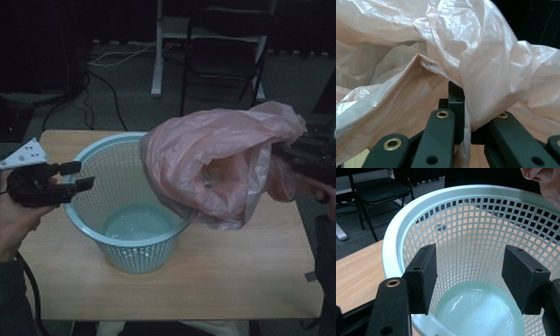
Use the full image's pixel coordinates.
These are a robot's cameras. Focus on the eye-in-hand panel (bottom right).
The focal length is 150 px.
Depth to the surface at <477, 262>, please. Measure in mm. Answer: 282
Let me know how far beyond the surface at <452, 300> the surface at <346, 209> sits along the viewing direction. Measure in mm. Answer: 1483
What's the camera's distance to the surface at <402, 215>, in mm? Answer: 173
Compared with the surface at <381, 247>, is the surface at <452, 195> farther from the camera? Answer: No.
